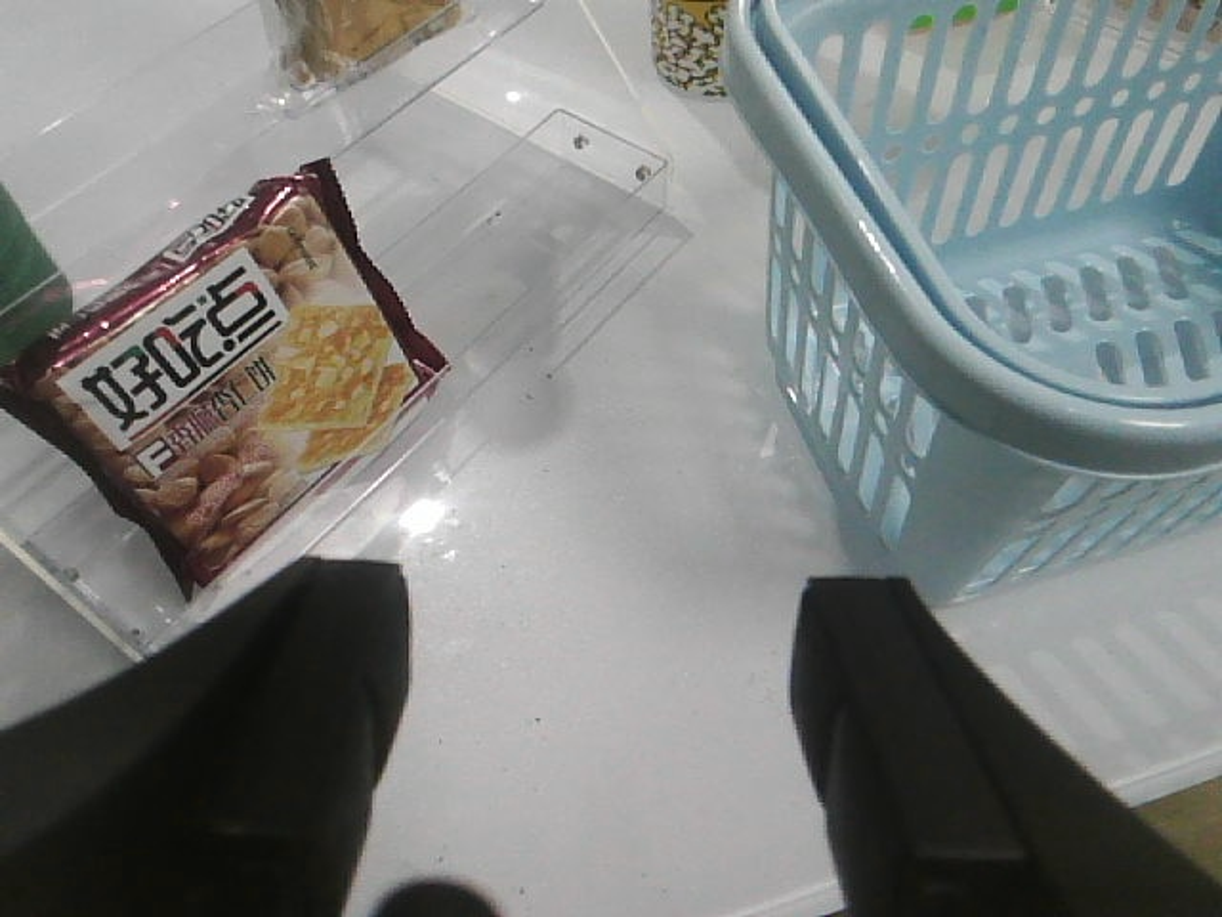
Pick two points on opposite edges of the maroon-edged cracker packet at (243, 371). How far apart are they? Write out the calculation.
Actual size: about 13.5 cm
Edges: (95, 481), (378, 273)
Size in the image = sqrt((378 - 95)^2 + (481 - 273)^2) = 351 px
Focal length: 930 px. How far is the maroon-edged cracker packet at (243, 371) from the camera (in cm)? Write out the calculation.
Depth = focal length * actual size / size in the image = 930 * 13.5 / 351 = 35.8 cm
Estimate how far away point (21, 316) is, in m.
0.330
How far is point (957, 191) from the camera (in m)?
0.463
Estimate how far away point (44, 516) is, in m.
0.427
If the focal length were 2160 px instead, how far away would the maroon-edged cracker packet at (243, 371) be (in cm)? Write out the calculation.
Depth = focal length * actual size / size in the image = 2160 * 13.5 / 351 = 83.1 cm
